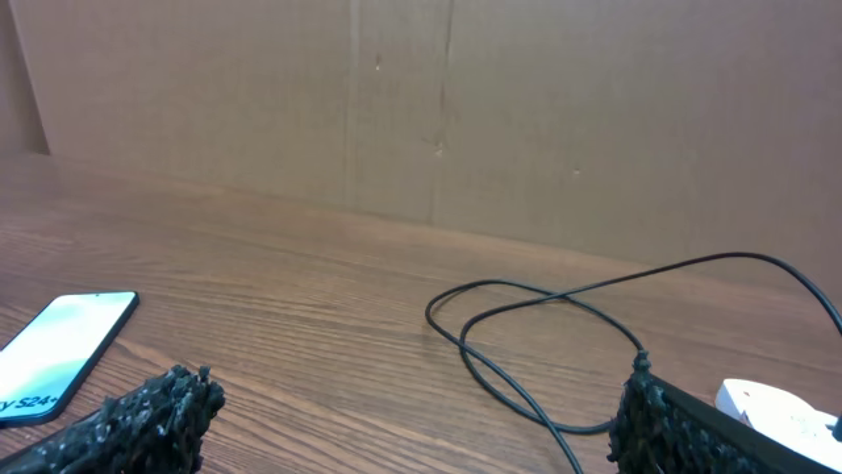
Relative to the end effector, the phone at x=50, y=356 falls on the left.
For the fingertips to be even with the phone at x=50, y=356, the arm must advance 200mm.
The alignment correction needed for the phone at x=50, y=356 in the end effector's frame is 301mm to the left and 162mm down.
